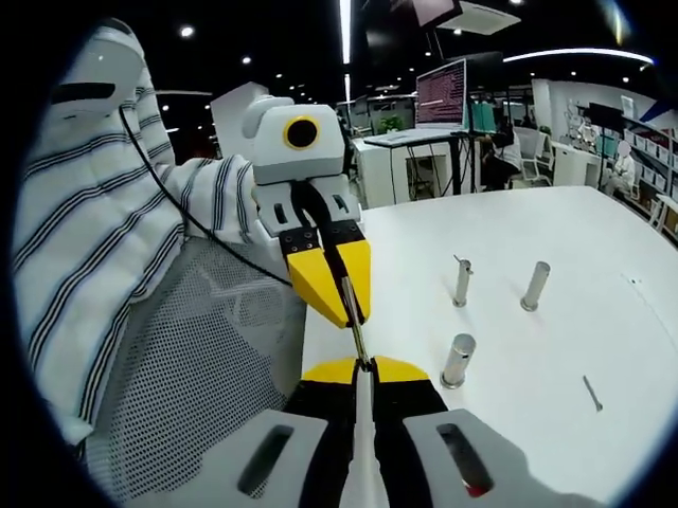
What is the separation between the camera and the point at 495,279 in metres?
0.278

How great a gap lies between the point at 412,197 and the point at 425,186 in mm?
272

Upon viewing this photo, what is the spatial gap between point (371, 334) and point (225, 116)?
440.7 centimetres

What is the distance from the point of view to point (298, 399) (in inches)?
2.62

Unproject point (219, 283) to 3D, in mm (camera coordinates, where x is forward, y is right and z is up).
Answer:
(236, -161, -29)

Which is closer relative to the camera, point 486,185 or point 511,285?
point 511,285

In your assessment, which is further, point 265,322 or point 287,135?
point 265,322

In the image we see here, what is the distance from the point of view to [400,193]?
6.484 ft

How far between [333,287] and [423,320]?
0.178m

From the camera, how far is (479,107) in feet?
4.038

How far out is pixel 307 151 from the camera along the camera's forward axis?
155 mm

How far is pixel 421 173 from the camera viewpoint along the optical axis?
2.301m

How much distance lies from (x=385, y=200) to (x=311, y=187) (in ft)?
6.543

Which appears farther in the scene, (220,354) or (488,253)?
(488,253)

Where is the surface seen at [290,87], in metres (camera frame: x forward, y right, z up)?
(3.759, -1.393, 3.830)

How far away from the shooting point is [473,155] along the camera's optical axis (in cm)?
154.9

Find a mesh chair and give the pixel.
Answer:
[212, 360]

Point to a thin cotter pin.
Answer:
[358, 341]

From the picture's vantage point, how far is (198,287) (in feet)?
0.685
